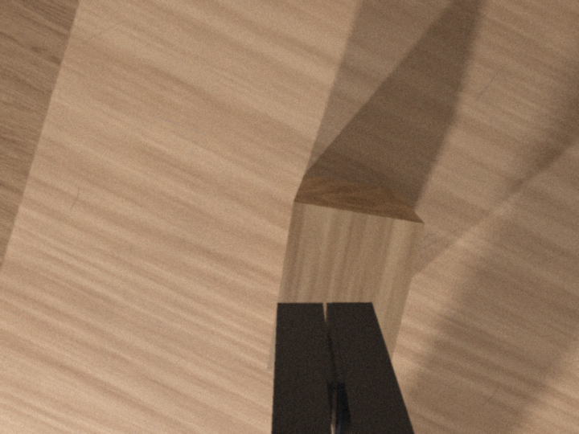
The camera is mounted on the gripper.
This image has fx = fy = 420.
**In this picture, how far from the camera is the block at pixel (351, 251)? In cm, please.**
16.0 centimetres

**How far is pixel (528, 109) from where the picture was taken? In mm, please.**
209 millimetres

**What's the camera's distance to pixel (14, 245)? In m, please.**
0.253 metres

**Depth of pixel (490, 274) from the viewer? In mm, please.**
231 millimetres

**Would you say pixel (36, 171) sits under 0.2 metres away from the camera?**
no

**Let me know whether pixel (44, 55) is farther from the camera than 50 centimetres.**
yes

